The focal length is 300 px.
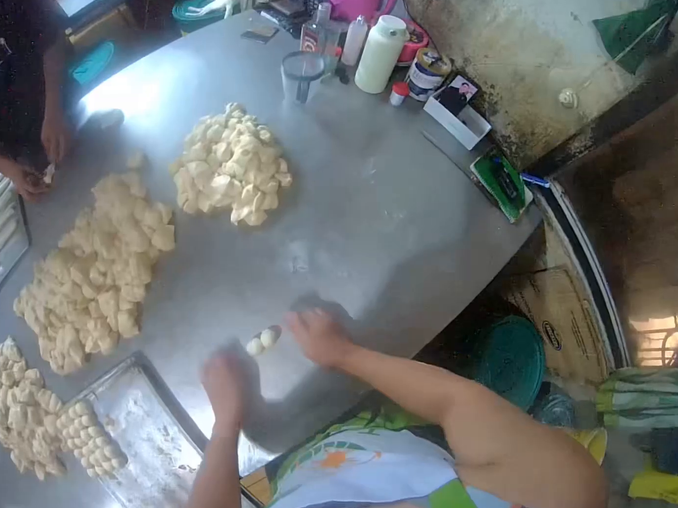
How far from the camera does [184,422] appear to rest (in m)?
0.481

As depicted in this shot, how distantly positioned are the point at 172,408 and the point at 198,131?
615mm

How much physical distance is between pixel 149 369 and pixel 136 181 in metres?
0.424

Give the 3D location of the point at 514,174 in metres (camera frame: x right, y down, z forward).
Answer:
(0.527, -0.238, 0.768)

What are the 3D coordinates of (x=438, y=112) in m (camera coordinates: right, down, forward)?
(0.291, -0.406, 0.766)

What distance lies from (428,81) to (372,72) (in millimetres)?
164

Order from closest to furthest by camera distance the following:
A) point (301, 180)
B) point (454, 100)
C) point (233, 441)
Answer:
point (233, 441) → point (301, 180) → point (454, 100)

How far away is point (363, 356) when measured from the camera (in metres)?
0.516

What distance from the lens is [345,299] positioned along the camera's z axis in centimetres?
63.0

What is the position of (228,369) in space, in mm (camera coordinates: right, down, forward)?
(-200, 210, 494)

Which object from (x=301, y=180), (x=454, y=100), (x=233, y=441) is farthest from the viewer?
(x=454, y=100)

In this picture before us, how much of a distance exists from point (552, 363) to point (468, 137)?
3.148ft

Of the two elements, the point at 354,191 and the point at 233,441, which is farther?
the point at 354,191

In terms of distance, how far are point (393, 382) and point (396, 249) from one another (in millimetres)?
307

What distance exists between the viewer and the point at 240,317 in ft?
1.961

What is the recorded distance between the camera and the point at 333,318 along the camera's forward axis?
0.558m

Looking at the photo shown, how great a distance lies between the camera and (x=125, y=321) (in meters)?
0.496

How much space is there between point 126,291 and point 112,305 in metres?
0.045

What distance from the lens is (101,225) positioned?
50.7 cm

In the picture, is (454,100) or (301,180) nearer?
(301,180)

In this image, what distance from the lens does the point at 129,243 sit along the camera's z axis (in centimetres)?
52.3

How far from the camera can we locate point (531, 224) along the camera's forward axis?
0.795 metres
